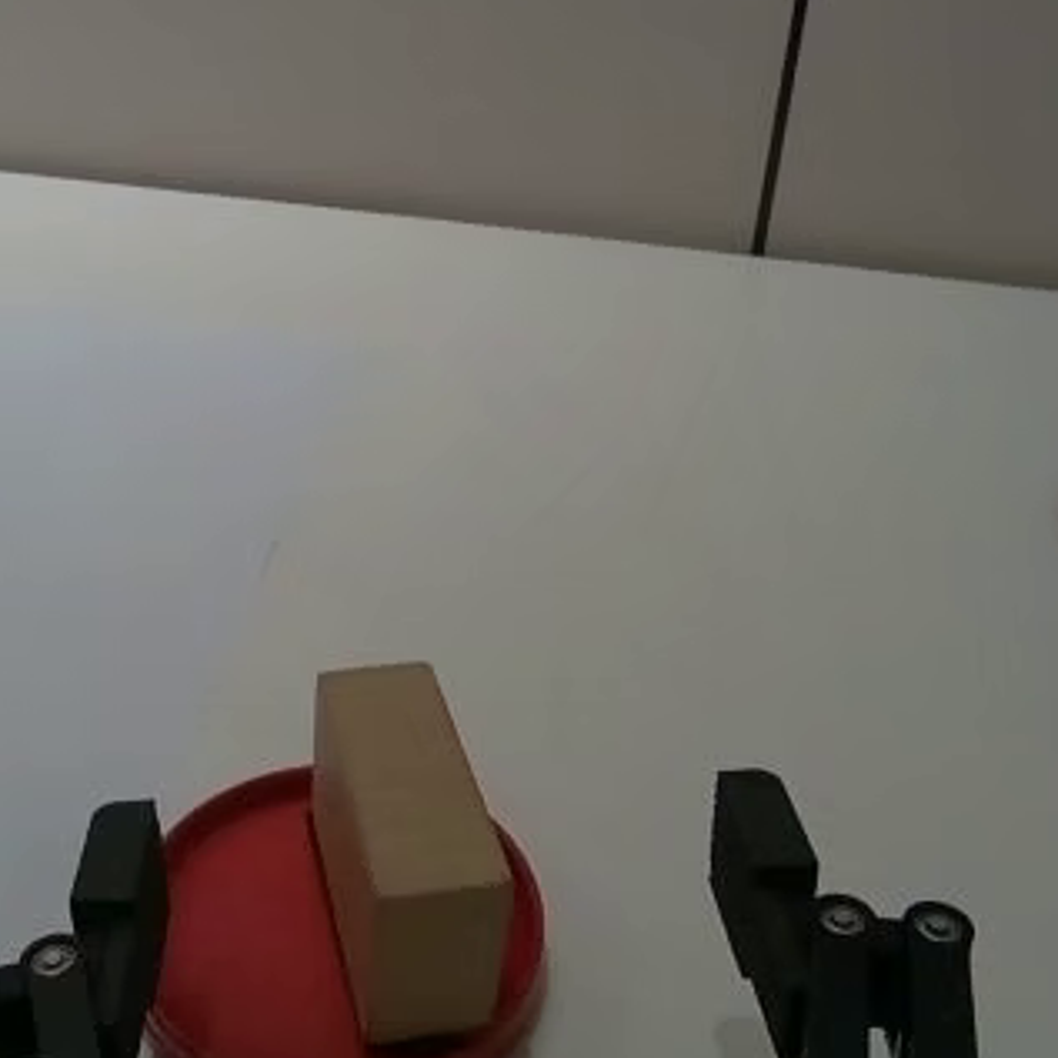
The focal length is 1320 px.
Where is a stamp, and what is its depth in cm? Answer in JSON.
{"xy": [412, 836], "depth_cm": 17.0}
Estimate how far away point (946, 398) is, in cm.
38.3
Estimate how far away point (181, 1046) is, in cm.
18.0
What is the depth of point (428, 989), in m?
0.172
